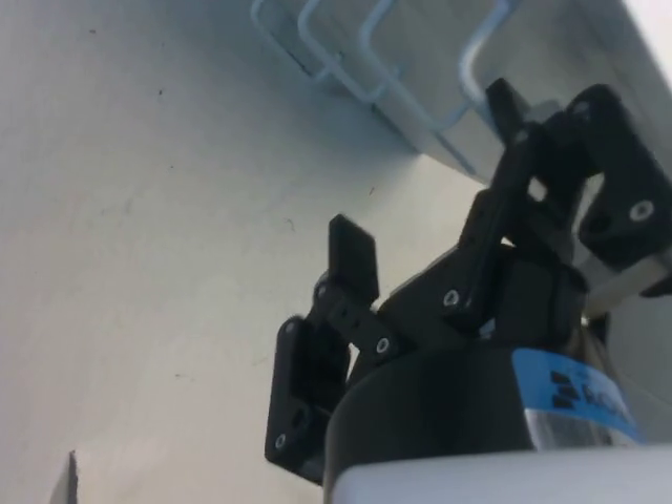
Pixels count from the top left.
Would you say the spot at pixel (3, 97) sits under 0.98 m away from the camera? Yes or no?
yes
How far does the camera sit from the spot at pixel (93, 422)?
I'd estimate 0.537 m.
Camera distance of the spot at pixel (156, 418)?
Roughly 0.561 m.
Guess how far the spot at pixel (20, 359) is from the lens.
I'd say 0.491 m.
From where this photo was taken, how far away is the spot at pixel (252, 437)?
It's 0.613 m away.
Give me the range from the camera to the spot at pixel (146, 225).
It's about 0.490 m away.
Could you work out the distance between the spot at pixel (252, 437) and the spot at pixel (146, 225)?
About 0.240 m.
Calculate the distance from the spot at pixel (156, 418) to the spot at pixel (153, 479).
Estimated: 0.065 m.
